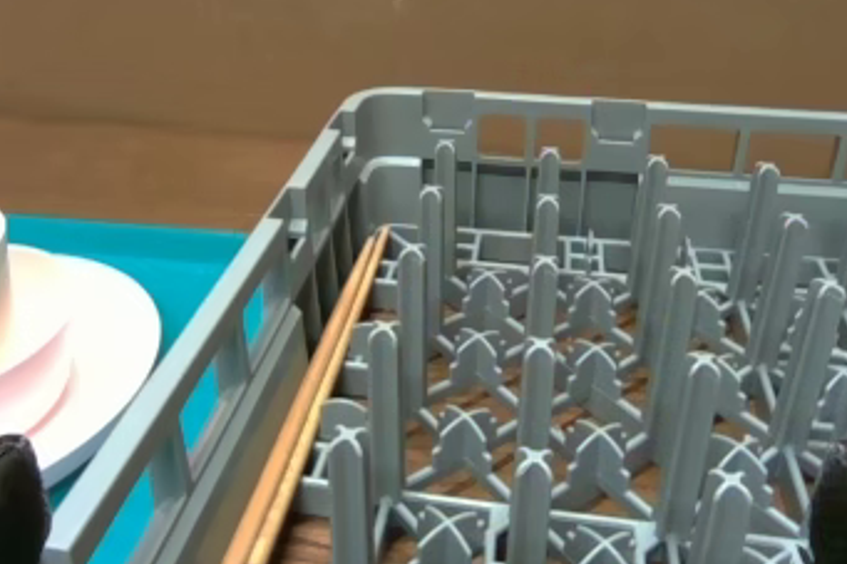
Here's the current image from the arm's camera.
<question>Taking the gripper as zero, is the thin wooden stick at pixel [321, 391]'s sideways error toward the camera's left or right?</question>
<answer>Left.</answer>
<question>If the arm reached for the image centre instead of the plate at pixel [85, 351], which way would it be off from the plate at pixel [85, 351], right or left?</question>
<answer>Right.</answer>
